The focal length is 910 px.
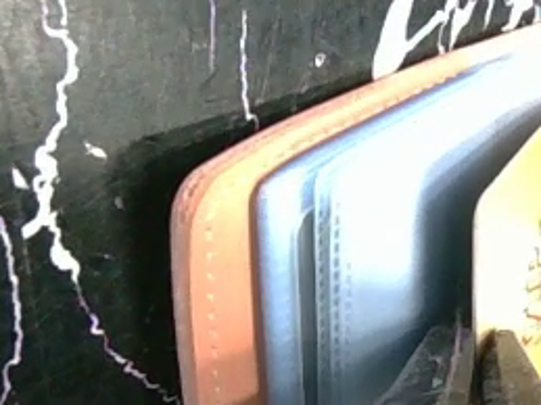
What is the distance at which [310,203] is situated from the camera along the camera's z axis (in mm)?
115

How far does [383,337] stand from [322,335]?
0.014 meters

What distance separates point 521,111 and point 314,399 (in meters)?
0.057

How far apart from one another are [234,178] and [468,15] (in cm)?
5.4

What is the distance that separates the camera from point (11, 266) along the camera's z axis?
10.2cm

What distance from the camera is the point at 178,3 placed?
0.341 ft

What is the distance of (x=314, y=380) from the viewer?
129 millimetres

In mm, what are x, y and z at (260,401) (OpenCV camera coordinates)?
(-1, 27, 123)

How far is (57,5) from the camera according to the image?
3.73 inches

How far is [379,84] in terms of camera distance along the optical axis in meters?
0.129

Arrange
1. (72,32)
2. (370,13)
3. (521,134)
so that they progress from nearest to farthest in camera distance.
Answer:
(72,32) < (370,13) < (521,134)

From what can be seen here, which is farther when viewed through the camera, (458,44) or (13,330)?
(458,44)

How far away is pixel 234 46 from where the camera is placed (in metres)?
0.111

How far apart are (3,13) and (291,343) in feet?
0.179

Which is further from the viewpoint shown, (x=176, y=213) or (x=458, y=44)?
(x=458, y=44)

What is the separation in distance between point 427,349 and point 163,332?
1.46 inches

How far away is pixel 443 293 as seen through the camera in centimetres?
14.4

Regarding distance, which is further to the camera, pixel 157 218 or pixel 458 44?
pixel 458 44

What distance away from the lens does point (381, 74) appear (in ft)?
0.428

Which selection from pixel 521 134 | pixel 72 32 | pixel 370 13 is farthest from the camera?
pixel 521 134

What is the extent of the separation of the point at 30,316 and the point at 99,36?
1.23 inches

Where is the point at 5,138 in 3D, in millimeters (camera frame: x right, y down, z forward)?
(-25, -6, 96)

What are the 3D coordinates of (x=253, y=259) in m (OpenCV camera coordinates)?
(-0.002, 0.007, 0.114)
